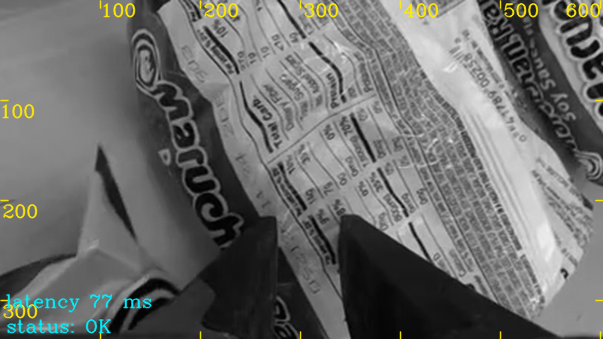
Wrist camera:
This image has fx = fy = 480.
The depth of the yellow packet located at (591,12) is 20 cm.
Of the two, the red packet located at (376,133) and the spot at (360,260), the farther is the red packet located at (376,133).
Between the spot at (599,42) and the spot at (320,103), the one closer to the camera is the spot at (320,103).
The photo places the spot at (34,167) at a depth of 10 cm.
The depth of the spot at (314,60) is 11 cm.
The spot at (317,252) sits 11 cm from the camera.
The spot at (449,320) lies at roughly 6 cm from the camera.
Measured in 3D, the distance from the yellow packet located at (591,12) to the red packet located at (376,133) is 15 cm.
